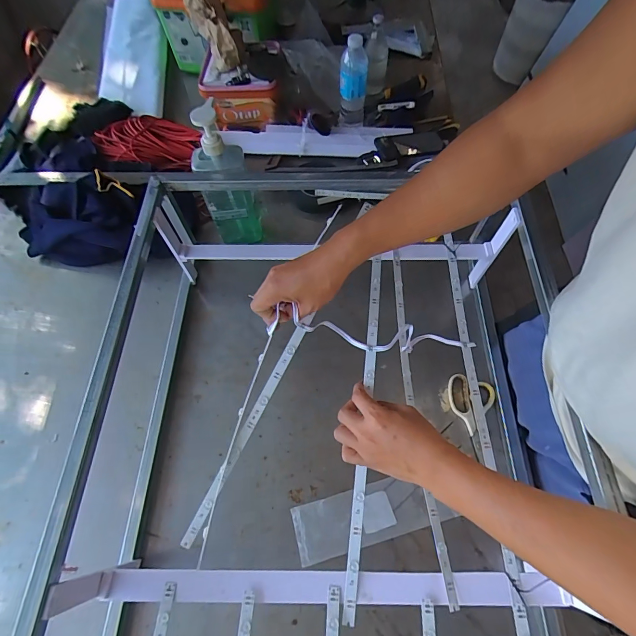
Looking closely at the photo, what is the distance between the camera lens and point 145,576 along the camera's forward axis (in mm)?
442

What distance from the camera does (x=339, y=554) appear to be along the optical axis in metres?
0.531

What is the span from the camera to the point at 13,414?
0.633m

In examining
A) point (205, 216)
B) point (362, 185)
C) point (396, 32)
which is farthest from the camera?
point (396, 32)

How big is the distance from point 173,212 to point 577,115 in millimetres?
592

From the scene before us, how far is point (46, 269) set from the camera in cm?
76.9

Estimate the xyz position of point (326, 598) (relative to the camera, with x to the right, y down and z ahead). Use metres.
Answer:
(0.010, 0.331, 0.426)

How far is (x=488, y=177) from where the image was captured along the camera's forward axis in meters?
0.386

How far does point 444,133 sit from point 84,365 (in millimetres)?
952

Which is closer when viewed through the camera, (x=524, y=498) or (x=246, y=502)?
(x=524, y=498)

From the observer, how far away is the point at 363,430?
0.439m

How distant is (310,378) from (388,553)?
289mm

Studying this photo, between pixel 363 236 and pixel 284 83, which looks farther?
pixel 284 83

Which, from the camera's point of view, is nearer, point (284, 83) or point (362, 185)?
point (362, 185)

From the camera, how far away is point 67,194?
29.52 inches

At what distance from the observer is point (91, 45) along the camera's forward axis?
48.63 inches

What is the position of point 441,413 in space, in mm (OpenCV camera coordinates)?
(214, 164, 625)

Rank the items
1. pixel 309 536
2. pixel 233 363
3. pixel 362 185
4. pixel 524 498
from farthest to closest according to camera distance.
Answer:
pixel 233 363, pixel 362 185, pixel 309 536, pixel 524 498

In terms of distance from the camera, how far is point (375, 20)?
86.7 centimetres

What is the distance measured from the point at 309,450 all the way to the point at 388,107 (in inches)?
33.21

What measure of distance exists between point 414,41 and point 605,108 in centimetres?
108.7

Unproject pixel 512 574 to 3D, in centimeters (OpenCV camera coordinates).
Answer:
(23.3, 30.7, 43.3)

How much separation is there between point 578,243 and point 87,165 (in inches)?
73.57
